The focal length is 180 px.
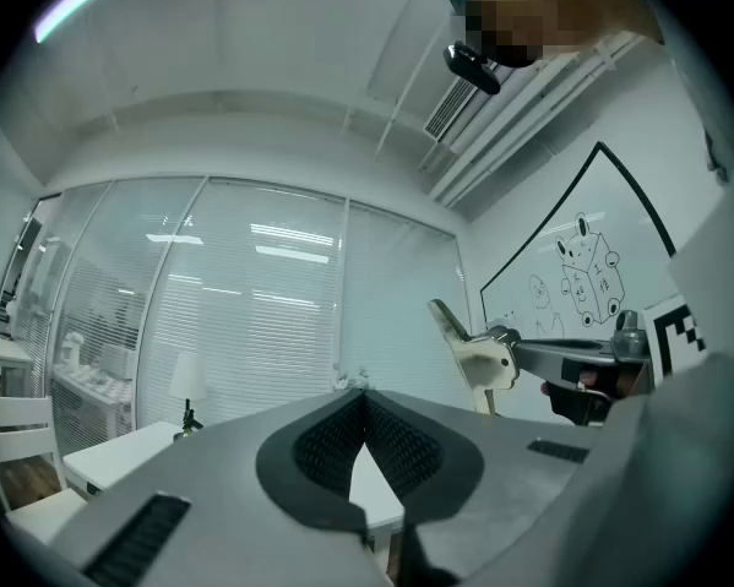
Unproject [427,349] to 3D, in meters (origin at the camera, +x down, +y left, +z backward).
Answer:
(0.384, -0.411, -1.200)

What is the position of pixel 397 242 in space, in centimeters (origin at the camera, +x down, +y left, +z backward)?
(-41.2, -24.4, -144.1)

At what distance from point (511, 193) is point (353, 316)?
1955 millimetres

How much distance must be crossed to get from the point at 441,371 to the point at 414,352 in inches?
10.48

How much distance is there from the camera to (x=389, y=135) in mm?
1808

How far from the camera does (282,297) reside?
99.4cm

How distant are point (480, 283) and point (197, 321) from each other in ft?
7.144

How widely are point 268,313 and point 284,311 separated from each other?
0.289 feet

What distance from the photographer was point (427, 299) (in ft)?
4.407

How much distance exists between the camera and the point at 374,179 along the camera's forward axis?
158.8 centimetres

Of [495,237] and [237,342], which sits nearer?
[237,342]

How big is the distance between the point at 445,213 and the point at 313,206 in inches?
52.97

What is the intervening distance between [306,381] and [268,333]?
0.325 meters

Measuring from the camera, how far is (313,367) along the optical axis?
92.5cm

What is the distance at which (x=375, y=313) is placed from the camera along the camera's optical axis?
3.803 ft

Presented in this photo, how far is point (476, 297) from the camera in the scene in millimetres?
1517

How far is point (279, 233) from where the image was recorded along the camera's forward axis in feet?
3.666

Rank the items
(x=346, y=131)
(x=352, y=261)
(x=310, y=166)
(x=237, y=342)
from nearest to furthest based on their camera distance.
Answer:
(x=237, y=342)
(x=352, y=261)
(x=310, y=166)
(x=346, y=131)

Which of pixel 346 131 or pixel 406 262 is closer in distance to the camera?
pixel 406 262

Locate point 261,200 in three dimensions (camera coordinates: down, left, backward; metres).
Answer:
(-0.677, 0.754, -1.151)

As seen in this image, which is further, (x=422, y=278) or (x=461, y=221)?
(x=461, y=221)

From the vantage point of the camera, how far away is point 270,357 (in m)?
0.867

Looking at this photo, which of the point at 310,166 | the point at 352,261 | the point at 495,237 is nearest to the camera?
the point at 352,261
